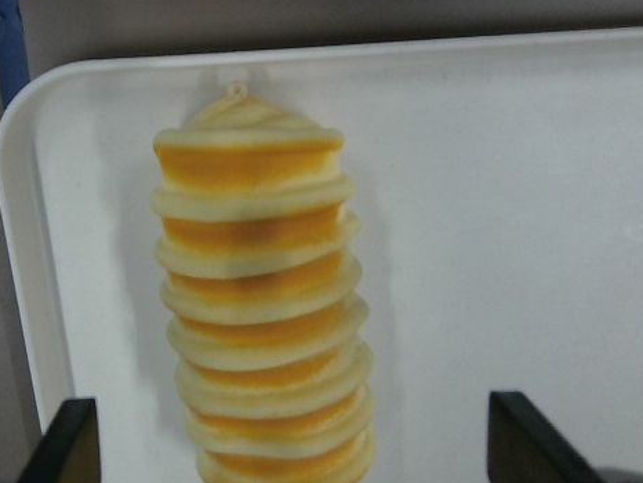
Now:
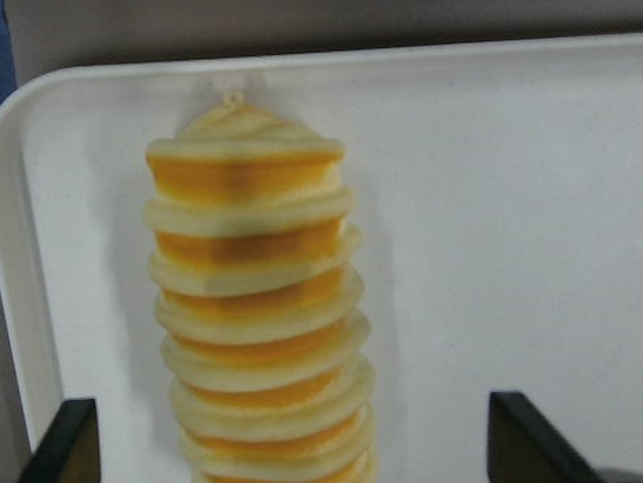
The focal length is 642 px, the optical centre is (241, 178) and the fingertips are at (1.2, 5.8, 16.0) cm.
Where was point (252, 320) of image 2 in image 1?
[256, 302]
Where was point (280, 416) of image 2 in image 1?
[282, 394]
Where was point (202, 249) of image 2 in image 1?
[208, 233]
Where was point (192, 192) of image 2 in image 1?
[198, 179]
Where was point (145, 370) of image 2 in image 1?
[151, 353]
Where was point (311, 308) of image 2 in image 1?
[311, 290]
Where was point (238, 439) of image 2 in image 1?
[241, 417]
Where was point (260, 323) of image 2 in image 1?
[263, 304]
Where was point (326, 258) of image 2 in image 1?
[326, 242]
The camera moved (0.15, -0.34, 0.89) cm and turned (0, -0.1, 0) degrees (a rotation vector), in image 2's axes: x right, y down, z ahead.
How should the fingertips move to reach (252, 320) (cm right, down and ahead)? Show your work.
Match in image 1: (256, 302)
Lens distortion: small
With the camera's turn undone = (256, 302) rotated by (0, 0.1, 0) degrees = (257, 302)
Disparity in y = 302 - 320 = -18 px
Pixels from centre = 302 - 178 = 124 px
Depth = (focal length × move down - pixels from centre × move ahead) / disparity = (642 × (-0.34) - 124 × 0.89) / (-18) = (-218.28 - 110.36) / (-18) = -328.64 / (-18) = 18.3 cm
Right of the camera = (x - centre x) × depth / focal length = (252 - 241) × 18.3 / 642 = 0.3 cm
Down from the camera = (y - centre y) × depth / focal length = (320 - 178) × 18.3 / 642 = 4.0 cm
From the fingertips = (right, down, depth) - fingertips = (0.3, 4.0, 18.3) - (1.2, 5.8, 16.0) = (-0.9, -1.8, 2.3) cm
Would closing now pinch that exact spot? no
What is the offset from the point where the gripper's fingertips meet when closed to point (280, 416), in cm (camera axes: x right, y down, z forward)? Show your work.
Match in image 1: (282, 394)
Lens distortion: small
With the camera's turn undone = (282, 394) rotated by (0, 0.1, 0) degrees = (283, 394)
Disparity in y = 394 - 416 = -22 px
Pixels from centre = 394 - 178 = 216 px
Depth = (focal length × move down - pixels from centre × move ahead) / disparity = (642 × (-0.34) - 216 × 0.89) / (-22) = (-218.28 - 192.24) / (-22) = -410.52 / (-22) = 18.7 cm
Right of the camera = (x - centre x) × depth / focal length = (280 - 241) × 18.7 / 642 = 1.1 cm
Down from the camera = (y - centre y) × depth / focal length = (416 - 178) × 18.7 / 642 = 6.9 cm
From the fingertips = (right, down, depth) - fingertips = (1.1, 6.9, 18.7) - (1.2, 5.8, 16.0) = (-0.1, 1.1, 2.7) cm
Would closing now pinch that exact spot? no
